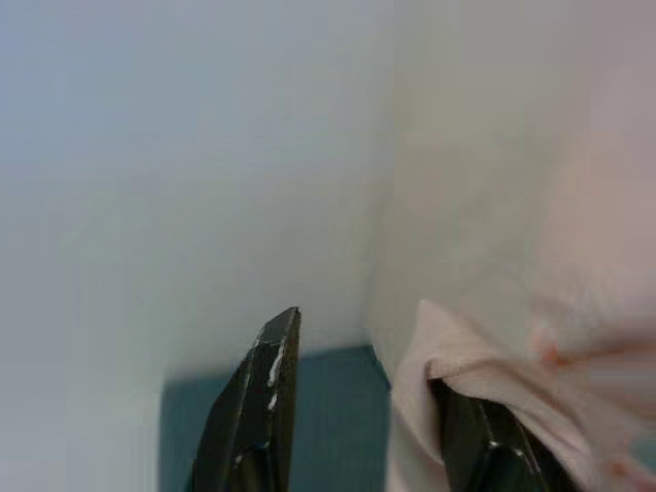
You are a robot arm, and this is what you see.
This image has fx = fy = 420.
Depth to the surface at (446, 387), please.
approx. 0.088 metres

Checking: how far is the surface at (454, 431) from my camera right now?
approx. 0.085 metres

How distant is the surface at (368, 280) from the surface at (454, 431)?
approx. 0.810 metres

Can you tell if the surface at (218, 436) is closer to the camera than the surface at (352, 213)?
yep

